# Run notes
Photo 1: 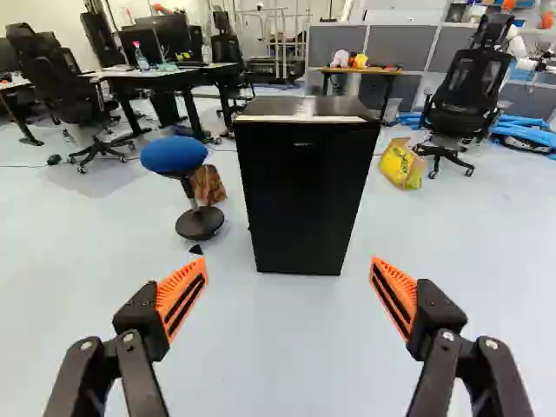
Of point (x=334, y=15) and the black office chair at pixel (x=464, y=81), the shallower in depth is the black office chair at pixel (x=464, y=81).
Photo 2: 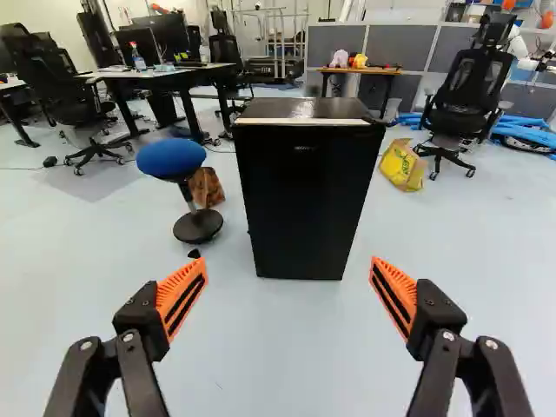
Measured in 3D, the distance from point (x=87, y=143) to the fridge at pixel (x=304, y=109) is 2.70 m.
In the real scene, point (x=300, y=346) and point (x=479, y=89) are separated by 2.12 m, point to point.
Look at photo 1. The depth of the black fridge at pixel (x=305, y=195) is 0.79 m.
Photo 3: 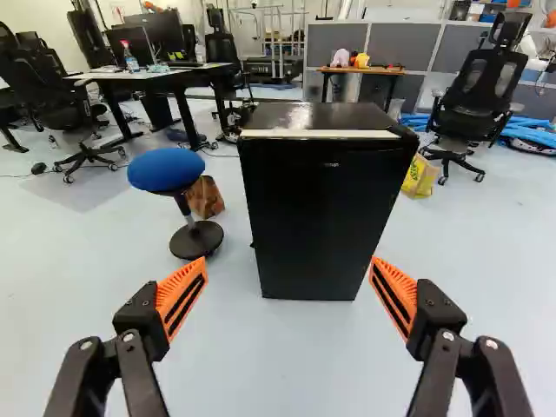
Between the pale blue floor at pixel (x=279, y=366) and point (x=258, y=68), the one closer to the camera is the pale blue floor at pixel (x=279, y=366).
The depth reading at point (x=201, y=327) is 0.91 m.
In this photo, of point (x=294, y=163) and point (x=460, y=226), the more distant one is point (x=460, y=226).
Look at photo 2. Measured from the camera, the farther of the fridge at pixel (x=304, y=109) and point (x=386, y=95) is point (x=386, y=95).
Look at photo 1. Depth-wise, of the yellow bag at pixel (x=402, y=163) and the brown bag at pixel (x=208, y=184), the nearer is the brown bag.
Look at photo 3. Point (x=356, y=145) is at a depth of 0.52 m.
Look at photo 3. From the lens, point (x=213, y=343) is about 0.86 m away.
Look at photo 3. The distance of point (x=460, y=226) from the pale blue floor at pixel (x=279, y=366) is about 1.42 m.
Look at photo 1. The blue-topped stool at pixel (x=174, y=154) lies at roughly 0.95 m from the camera.
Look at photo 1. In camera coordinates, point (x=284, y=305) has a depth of 0.98 m.
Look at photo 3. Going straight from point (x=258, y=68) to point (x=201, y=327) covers 5.83 m.
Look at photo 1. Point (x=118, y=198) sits 1.68 m from the camera.
